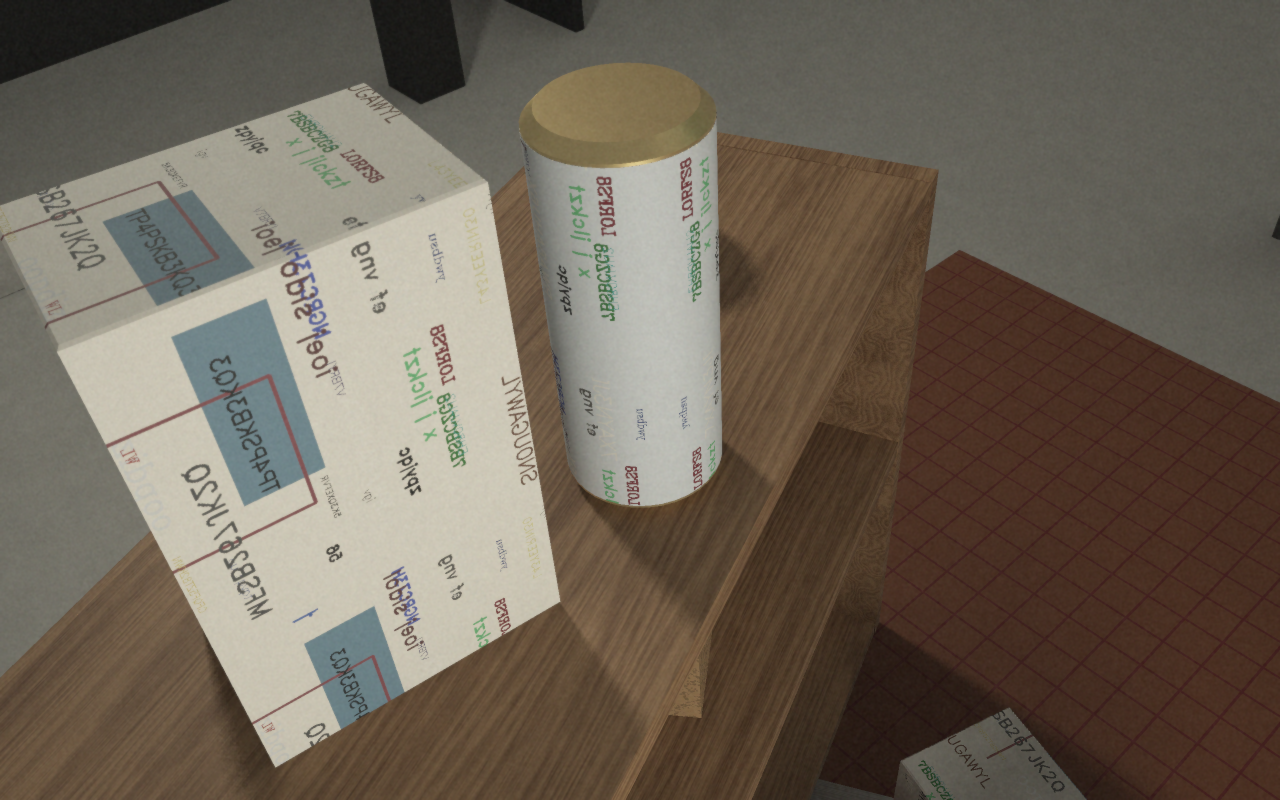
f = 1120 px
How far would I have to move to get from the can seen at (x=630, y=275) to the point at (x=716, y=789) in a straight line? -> about 26.0 cm
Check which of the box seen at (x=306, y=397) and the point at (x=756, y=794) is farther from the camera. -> the point at (x=756, y=794)
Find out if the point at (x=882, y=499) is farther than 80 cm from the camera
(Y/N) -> N
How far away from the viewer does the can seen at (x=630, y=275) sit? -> about 30.2 cm
